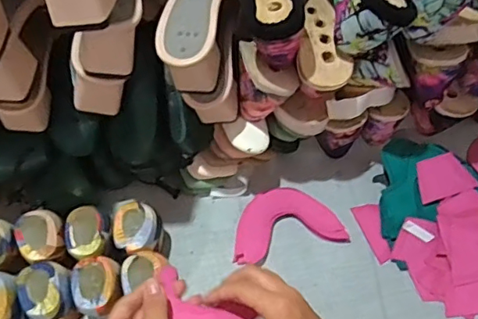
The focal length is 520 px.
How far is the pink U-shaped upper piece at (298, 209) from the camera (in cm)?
66.0
